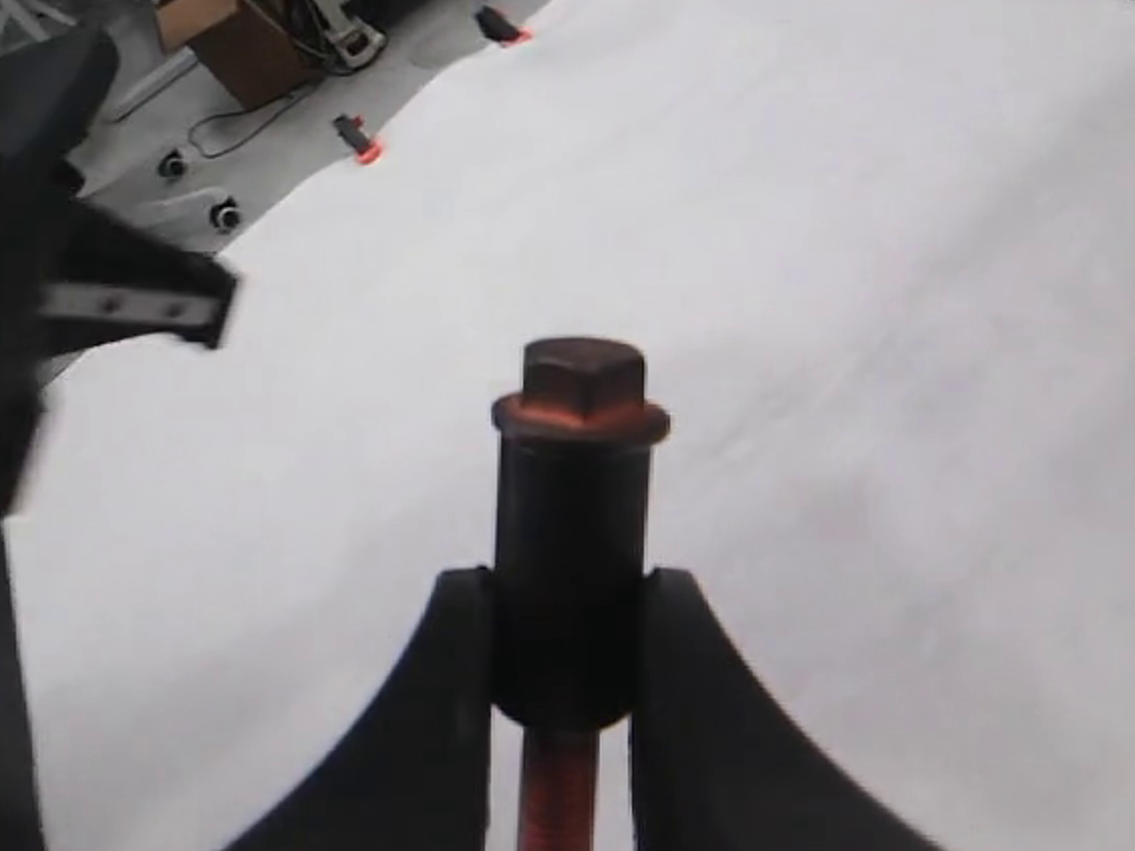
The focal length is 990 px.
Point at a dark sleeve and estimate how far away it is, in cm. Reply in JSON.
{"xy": [572, 564], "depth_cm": 10.6}
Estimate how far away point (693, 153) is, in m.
0.514
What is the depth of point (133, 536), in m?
0.527
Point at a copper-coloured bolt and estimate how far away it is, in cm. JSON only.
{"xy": [582, 387], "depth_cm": 10.4}
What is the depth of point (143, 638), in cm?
47.8
